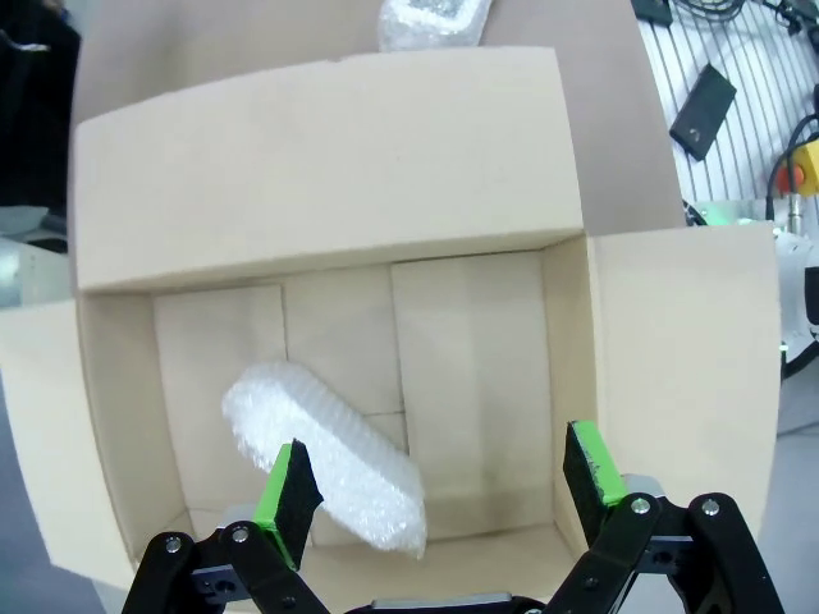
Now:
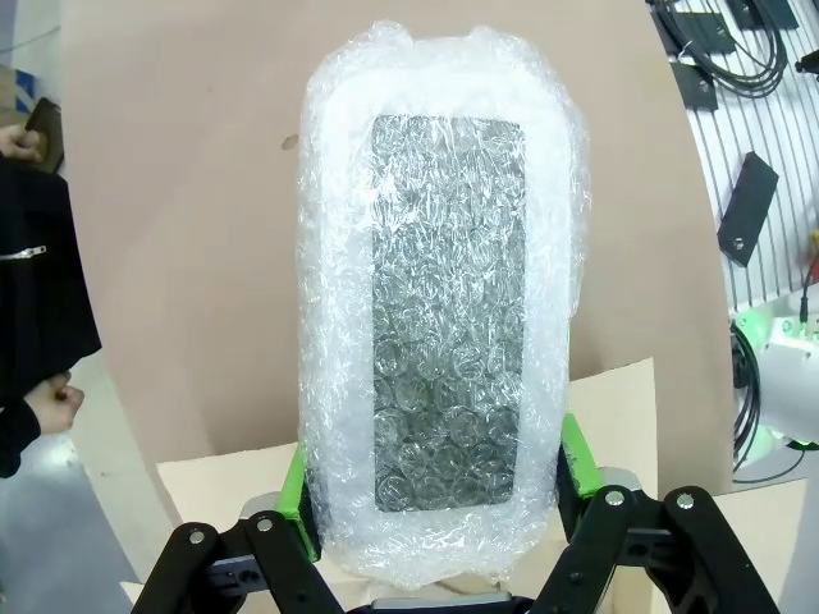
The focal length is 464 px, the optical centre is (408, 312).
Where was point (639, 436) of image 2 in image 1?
[549, 123]
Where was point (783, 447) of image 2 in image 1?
hidden
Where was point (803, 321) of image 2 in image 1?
[769, 219]
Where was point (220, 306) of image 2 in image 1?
[179, 66]
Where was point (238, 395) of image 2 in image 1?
hidden
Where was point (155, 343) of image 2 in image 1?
[113, 101]
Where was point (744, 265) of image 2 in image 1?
[701, 158]
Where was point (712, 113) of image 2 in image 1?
[667, 26]
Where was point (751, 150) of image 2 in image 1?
[708, 64]
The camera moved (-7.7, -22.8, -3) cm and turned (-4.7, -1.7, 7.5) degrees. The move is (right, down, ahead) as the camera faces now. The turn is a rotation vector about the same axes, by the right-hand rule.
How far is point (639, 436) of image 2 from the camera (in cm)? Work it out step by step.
Match in image 1: (549, 123)
Lens distortion: too large to triangulate
Depth: about 27.4 cm
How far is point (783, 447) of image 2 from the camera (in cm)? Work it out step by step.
Match in image 1: hidden, so can't triangulate
Depth: about 52.7 cm
